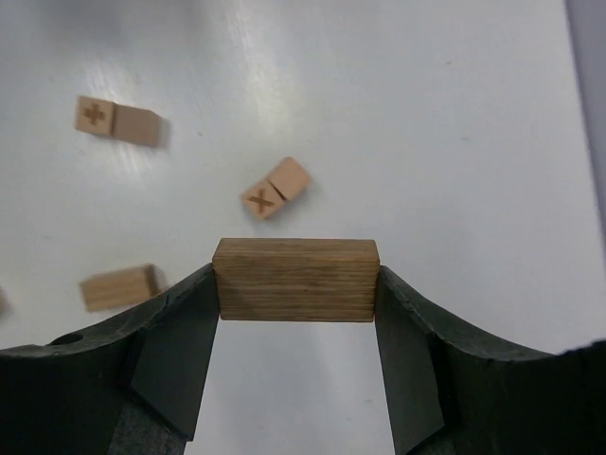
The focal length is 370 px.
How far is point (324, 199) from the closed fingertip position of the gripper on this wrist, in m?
0.246

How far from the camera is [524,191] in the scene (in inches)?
16.57

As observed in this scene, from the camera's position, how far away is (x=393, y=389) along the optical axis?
110 mm

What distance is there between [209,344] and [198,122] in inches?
11.22

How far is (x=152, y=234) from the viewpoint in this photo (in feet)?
1.218

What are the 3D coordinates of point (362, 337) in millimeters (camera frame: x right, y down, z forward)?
(57, 125, 414)

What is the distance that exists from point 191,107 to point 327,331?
27.1cm

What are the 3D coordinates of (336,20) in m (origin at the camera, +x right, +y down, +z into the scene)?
(0.026, -0.206, 0.371)

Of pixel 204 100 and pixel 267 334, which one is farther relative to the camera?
pixel 267 334

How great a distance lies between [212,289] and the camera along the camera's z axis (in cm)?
13.3

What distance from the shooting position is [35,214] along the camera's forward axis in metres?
0.354

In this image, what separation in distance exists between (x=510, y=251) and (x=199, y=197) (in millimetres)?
352

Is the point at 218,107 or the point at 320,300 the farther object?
the point at 218,107

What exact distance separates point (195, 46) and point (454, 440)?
383 mm

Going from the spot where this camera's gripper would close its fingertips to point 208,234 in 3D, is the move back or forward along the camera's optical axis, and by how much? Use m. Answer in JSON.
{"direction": "forward", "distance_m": 0.229}

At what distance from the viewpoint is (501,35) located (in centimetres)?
39.7

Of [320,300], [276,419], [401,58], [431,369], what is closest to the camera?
[431,369]

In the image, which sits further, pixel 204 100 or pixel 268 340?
pixel 268 340

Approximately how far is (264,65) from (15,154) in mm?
250

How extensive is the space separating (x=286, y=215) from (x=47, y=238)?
23.4 centimetres

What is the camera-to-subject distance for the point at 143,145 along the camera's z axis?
36.1 cm

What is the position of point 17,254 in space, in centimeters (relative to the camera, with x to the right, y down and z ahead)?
(-28.4, 2.8, 35.6)

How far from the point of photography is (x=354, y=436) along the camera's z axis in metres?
0.427

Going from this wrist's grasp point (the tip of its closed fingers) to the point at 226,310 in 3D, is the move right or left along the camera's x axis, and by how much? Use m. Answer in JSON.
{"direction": "left", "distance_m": 0.026}

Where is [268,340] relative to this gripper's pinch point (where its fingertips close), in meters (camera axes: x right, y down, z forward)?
(-0.040, 0.105, 0.250)

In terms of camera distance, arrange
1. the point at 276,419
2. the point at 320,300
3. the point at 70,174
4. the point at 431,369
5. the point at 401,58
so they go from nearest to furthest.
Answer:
the point at 431,369 → the point at 320,300 → the point at 70,174 → the point at 401,58 → the point at 276,419

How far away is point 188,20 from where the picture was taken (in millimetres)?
353
